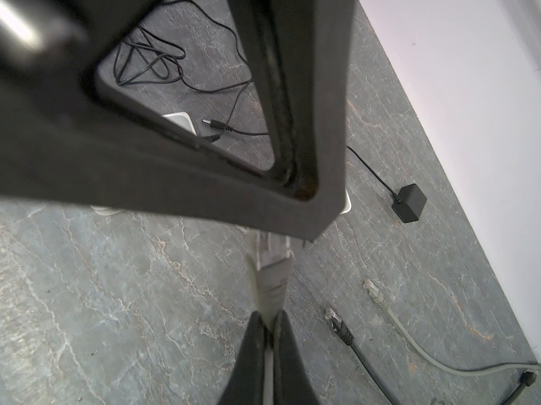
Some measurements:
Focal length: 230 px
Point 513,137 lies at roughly 0.396 metres from the camera.
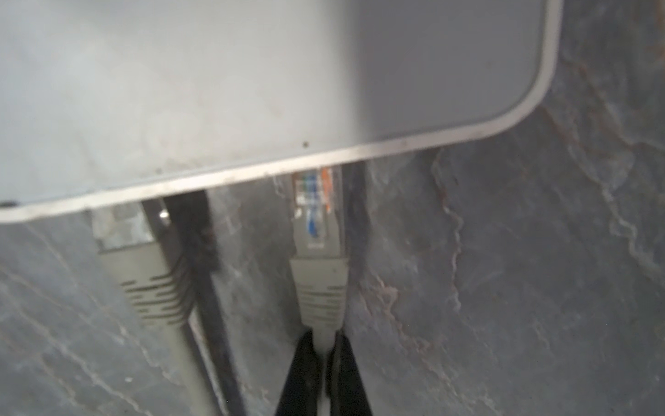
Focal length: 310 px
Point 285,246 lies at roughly 0.084 metres from the camera.
